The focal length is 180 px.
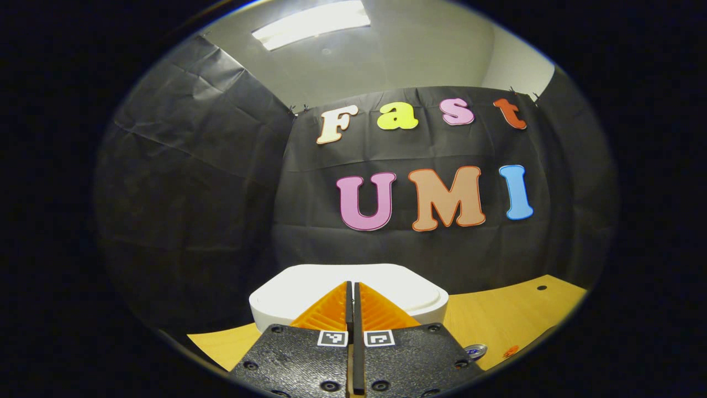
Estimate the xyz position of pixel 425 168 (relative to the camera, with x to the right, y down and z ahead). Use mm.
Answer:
(308, -156, 693)

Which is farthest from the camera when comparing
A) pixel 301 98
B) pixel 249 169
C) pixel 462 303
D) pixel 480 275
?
pixel 301 98

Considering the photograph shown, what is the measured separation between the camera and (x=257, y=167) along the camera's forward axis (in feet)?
2.735

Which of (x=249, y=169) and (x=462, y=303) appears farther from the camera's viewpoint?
(x=249, y=169)

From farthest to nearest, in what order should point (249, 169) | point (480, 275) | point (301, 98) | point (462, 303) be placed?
1. point (301, 98)
2. point (249, 169)
3. point (480, 275)
4. point (462, 303)

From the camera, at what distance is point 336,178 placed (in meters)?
0.854

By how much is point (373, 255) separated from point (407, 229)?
0.605 feet

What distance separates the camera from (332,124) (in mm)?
981

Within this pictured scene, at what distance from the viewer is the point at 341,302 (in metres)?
0.113

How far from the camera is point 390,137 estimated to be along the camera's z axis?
80.3 centimetres

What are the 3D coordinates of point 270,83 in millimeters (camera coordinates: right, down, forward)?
(-1042, -1665, 1543)

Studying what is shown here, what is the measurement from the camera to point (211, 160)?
52.7cm

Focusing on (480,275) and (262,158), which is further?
(262,158)

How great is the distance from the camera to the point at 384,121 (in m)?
0.848

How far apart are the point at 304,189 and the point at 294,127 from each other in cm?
59.1

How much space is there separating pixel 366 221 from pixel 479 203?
0.485 m

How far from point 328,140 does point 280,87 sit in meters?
1.561

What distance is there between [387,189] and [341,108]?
73.3cm

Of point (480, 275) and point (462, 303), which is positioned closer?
point (462, 303)

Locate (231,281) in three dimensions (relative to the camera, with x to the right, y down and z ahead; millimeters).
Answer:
(-586, 441, 597)

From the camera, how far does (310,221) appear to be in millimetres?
850

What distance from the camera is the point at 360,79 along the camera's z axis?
145.3cm

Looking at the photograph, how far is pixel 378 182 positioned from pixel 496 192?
1.746ft
